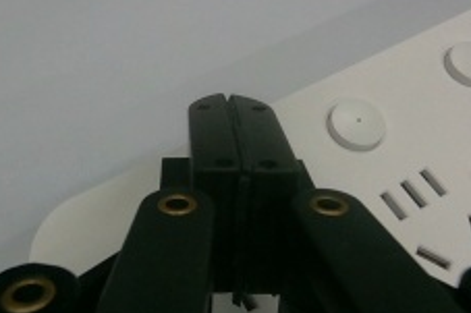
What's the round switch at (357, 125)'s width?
approximately 0.6 in
